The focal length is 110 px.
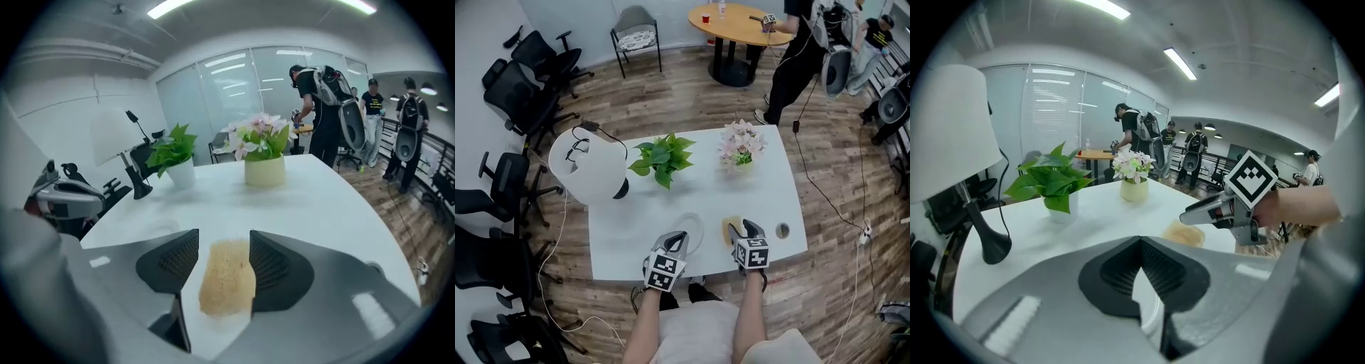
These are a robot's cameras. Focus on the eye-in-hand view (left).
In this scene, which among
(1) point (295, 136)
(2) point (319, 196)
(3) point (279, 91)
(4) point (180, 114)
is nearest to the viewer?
(2) point (319, 196)

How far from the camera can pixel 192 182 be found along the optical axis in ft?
1.235

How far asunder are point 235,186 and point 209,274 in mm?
233

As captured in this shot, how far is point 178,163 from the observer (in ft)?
1.029

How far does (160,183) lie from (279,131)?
1.645ft

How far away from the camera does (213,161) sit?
2229mm

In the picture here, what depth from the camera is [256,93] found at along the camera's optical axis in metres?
1.582

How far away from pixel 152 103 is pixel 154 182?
2.517 m

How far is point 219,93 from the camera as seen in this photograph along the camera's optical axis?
168.8 centimetres

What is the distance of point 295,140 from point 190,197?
160.1 centimetres

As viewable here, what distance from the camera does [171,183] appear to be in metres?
0.431

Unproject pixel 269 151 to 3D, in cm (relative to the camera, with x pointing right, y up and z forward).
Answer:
(10.5, 7.5, 24.9)

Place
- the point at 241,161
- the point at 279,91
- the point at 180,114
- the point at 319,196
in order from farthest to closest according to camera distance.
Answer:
1. the point at 180,114
2. the point at 279,91
3. the point at 241,161
4. the point at 319,196

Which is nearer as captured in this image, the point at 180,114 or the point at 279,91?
the point at 279,91

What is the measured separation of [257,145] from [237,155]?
4.9 centimetres

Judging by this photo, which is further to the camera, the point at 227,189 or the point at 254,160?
the point at 227,189

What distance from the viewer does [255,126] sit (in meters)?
0.223

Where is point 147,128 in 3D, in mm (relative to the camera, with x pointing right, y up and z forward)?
(-1681, 1110, 1793)

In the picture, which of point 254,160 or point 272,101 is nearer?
point 254,160

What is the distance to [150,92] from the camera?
5.440ft

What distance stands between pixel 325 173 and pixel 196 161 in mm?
2526

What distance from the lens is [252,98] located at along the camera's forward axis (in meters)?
1.643

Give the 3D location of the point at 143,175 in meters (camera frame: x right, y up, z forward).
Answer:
(-1.479, 0.104, 1.617)
